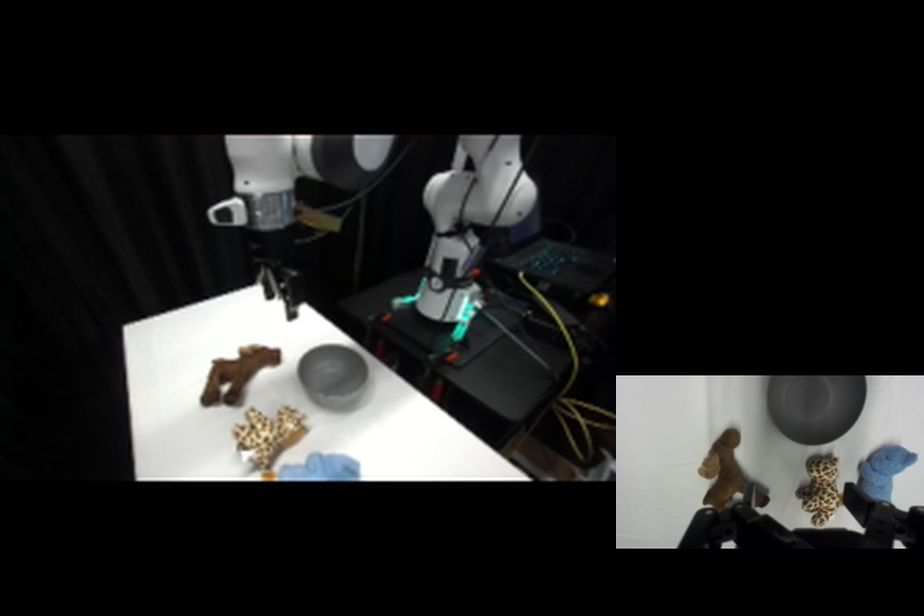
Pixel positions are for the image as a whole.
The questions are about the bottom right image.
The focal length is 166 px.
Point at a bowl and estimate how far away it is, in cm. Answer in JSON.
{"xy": [817, 407], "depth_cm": 35.6}
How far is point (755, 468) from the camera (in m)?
0.40
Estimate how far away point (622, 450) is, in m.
0.39
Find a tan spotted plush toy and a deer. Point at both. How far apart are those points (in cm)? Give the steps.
Tan spotted plush toy: at (818, 488), depth ≈ 36.4 cm
Deer: at (725, 473), depth ≈ 35.6 cm
Gap in the image plane ≈ 20.5 cm
Depth gap = 36.4 − 35.6 = 0.8 cm
Straight-line distance = √(gap in the image plane² + depth gap²) = √(20.5² + 0.8²) = 20.5 cm
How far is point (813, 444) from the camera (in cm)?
32.4
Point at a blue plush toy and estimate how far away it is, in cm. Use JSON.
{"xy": [886, 473], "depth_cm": 35.3}
